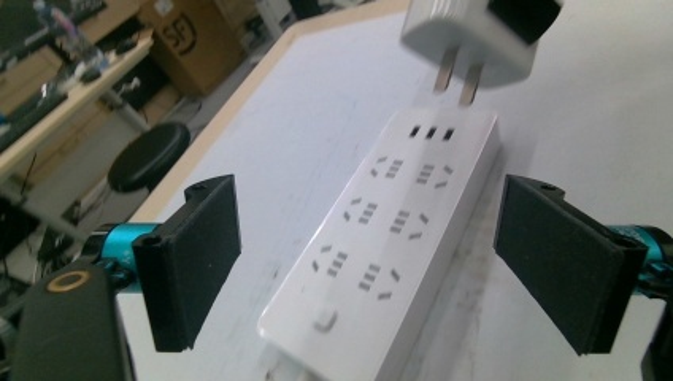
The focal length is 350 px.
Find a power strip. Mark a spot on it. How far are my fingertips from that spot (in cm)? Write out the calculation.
Where the fingertips would meet: pixel (366, 213), depth ~ 11.4 cm
Power strip: pixel (389, 245), depth ~ 21.7 cm
Forward = object depth - fingertip depth = 21.7 - 11.4 = 10.3 cm
Right of the fingertips ~ 2.4 cm
Down from the fingertips ~ 2.7 cm
Total distance = sqrt(forward**2 + right**2 + down**2) = sqrt(10.3**2 + 2.4**2 + 2.7**2) = 10.9 cm
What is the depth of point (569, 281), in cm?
7.7
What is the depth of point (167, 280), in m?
0.069
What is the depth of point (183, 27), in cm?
228.6
